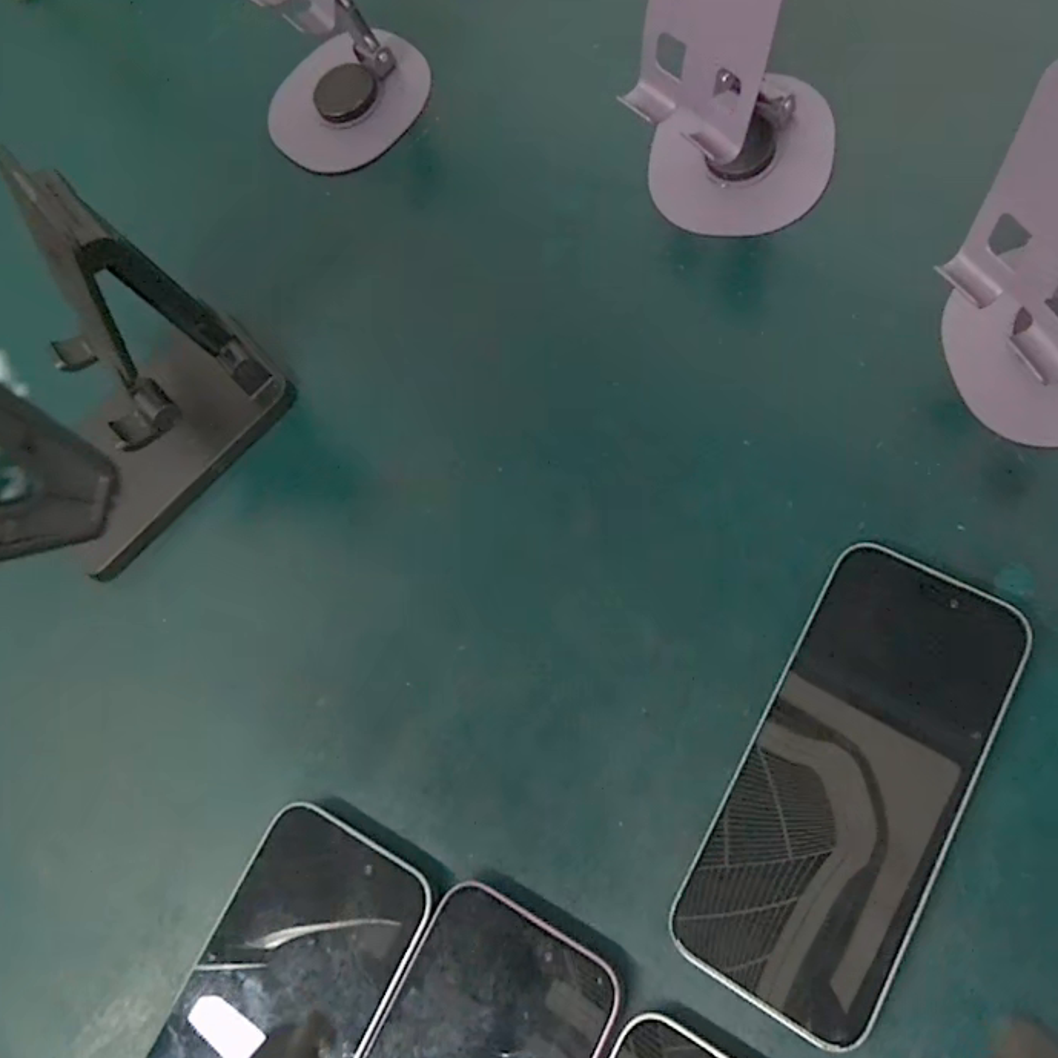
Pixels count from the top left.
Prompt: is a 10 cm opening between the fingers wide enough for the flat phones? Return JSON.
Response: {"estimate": true}

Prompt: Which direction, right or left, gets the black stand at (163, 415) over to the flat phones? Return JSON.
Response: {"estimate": "right"}

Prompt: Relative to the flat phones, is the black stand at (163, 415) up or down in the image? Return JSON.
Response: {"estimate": "up"}

